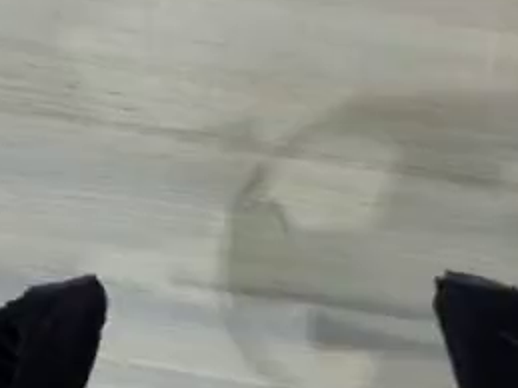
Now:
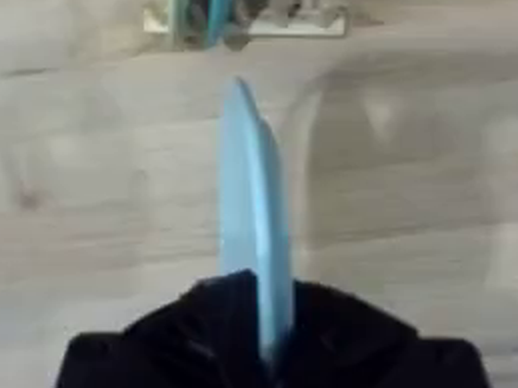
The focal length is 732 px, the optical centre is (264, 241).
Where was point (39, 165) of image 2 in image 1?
out of view
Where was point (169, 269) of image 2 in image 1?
[61, 129]
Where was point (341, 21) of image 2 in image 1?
out of view
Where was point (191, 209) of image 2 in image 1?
[101, 71]
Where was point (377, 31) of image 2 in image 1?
out of view
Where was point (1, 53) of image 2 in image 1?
out of view
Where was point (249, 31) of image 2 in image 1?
out of view
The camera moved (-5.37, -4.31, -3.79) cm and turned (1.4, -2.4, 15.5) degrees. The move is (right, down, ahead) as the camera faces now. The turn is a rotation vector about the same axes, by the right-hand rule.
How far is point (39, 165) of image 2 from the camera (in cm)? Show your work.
In image 1: out of view, so can't triangulate
Estimated depth: about 49.0 cm
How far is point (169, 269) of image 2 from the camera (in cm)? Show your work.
In image 1: (61, 129)
Lens distortion: small
Corrected for the turn = (61, 129) rotated by (-1.4, 2.4, -15.5) degrees = (74, 202)
Parallax in x = 74 - 169 = -95 px
Pixels from centre = 74 - 264 = -190 px
Depth = (focal length * move right - pixels from centre * move ahead) / parallax = (732 * (-5.37) - (-190) * (-3.79)) / (-95) = (-3930.84 - 720.1) / (-95) = -4650.94 / (-95) = 49.0 cm
